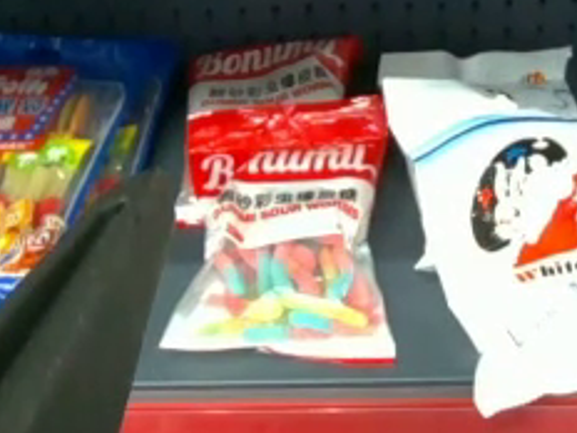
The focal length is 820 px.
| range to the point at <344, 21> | 52.9 cm. |
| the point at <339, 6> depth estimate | 52.4 cm. |
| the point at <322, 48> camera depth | 52.2 cm. |
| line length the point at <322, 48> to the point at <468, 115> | 14.3 cm. |
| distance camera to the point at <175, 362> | 40.1 cm. |
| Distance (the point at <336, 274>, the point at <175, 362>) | 8.8 cm. |
